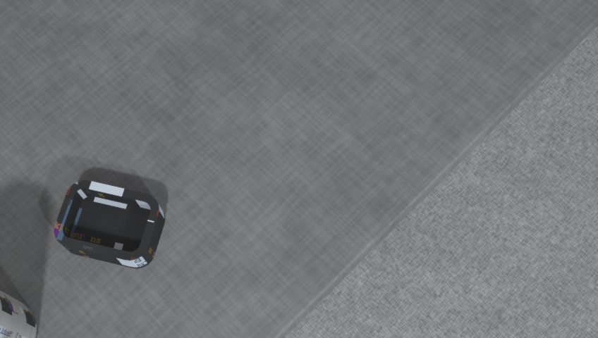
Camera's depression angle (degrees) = 69
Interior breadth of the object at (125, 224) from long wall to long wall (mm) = 43
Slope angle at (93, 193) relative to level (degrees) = 89
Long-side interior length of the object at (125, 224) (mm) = 64
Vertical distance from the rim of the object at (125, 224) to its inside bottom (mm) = 20
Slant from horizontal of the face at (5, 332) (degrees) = 90
